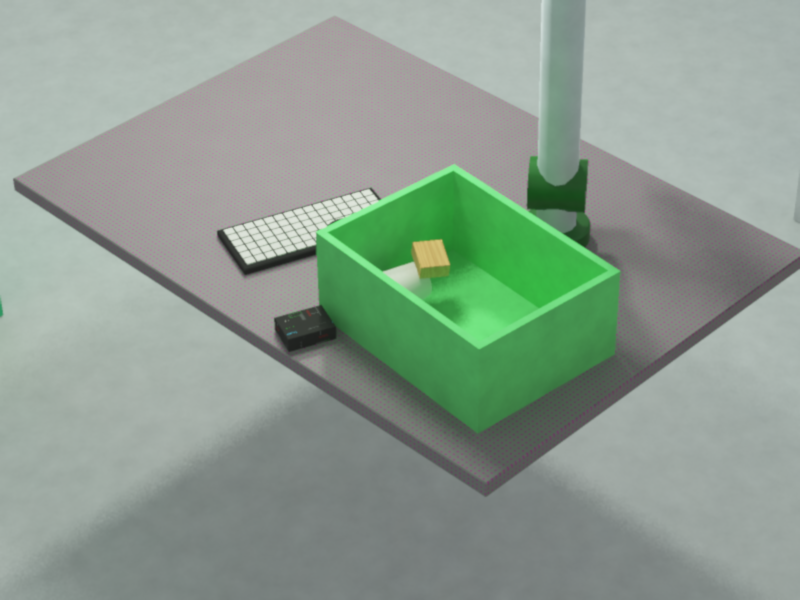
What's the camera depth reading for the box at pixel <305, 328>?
The box at pixel <305, 328> sits 3.42 metres from the camera.
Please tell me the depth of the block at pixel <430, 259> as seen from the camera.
Measured from the camera, the block at pixel <430, 259> is 3.44 metres away.
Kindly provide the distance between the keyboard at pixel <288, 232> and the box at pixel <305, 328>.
The distance from the keyboard at pixel <288, 232> to the box at pixel <305, 328> is 0.29 metres.
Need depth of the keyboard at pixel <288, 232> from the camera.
The keyboard at pixel <288, 232> lies at roughly 3.65 metres from the camera.
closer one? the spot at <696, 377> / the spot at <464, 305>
Comparing the spot at <696, 377> and the spot at <464, 305>, the smaller distance from the camera belongs to the spot at <464, 305>.
